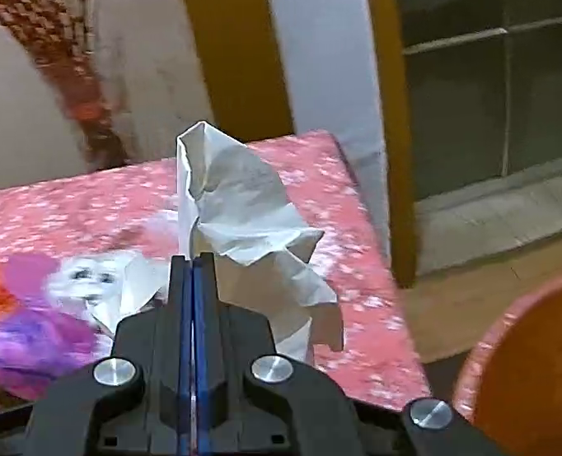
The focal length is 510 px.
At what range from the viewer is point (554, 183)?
162.0cm

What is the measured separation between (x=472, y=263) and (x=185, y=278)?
1.459 m

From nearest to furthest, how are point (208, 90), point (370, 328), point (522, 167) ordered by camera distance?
point (370, 328), point (208, 90), point (522, 167)

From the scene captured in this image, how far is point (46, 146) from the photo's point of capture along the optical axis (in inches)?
40.84

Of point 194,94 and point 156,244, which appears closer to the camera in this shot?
point 156,244

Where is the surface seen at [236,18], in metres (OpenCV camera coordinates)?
(-0.077, -0.398, 0.910)

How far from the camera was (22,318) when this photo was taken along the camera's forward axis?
0.238 m

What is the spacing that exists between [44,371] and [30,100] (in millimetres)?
925

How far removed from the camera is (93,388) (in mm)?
77

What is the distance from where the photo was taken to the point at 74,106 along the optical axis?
0.641 m

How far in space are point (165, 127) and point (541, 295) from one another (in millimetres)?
862

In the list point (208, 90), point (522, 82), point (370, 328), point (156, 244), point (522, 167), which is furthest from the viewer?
point (522, 167)

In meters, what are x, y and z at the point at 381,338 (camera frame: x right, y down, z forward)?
(0.069, 0.076, 0.335)

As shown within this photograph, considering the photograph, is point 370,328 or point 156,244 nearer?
point 370,328

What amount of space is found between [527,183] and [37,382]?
174.1 cm

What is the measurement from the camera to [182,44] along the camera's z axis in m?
0.938

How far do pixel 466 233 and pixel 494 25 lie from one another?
2.062 feet

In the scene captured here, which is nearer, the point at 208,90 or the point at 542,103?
the point at 208,90

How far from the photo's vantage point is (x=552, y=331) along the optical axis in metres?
0.367

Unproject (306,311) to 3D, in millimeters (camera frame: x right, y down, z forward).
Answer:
(8, 26, 155)

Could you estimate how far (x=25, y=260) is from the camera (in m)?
0.314

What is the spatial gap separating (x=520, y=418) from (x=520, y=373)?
3.24 inches

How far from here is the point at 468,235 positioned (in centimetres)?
151.4
